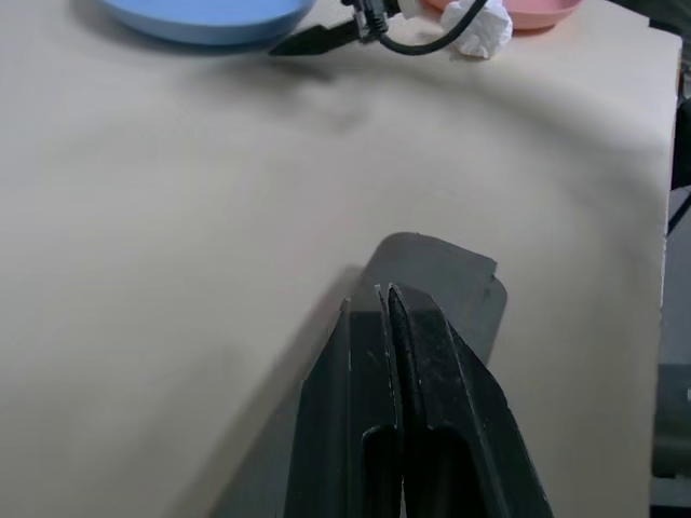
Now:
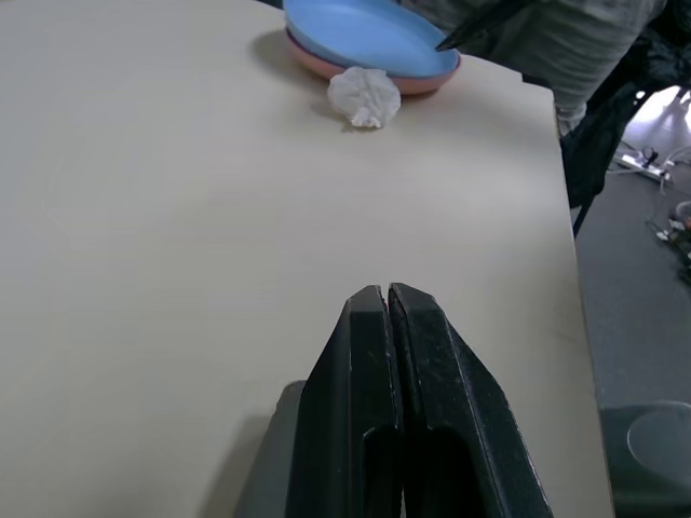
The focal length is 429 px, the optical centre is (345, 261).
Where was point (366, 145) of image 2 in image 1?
[471, 72]
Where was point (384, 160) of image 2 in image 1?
[487, 87]
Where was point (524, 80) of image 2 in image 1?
[651, 25]
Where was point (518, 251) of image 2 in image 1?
[608, 183]
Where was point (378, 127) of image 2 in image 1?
[485, 58]
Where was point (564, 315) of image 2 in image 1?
[643, 243]
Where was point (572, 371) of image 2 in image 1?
[641, 288]
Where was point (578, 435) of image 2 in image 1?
[634, 336]
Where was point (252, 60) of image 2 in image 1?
out of view
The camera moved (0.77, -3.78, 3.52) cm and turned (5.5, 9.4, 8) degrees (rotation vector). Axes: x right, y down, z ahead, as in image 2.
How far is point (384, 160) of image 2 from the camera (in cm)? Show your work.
Same point in image 1: (487, 87)
Lens distortion: small
With the camera's turn undone = (487, 87) rotated by (-5.5, -9.4, -8) degrees = (388, 126)
Parallax in y = 126 - 160 = -34 px
Pixels from centre = 126 - 261 = -135 px
Depth = (focal length * move down - pixels from centre * move ahead) / parallax = (429 * (-3.78) - (-135) * 3.52) / (-34) = (-1621.62 - (-475.2)) / (-34) = -1146.42 / (-34) = 33.7 cm
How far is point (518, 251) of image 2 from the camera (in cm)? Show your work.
Same point in image 1: (608, 183)
Lens distortion: small
With the camera's turn undone = (608, 183) rotated by (-5.5, -9.4, -8) degrees = (507, 201)
Parallax in y = 201 - 251 = -50 px
Pixels from centre = 201 - 261 = -60 px
Depth = (focal length * move down - pixels from centre * move ahead) / parallax = (429 * (-3.78) - (-60) * 3.52) / (-50) = (-1621.62 - (-211.2)) / (-50) = -1410.42 / (-50) = 28.2 cm
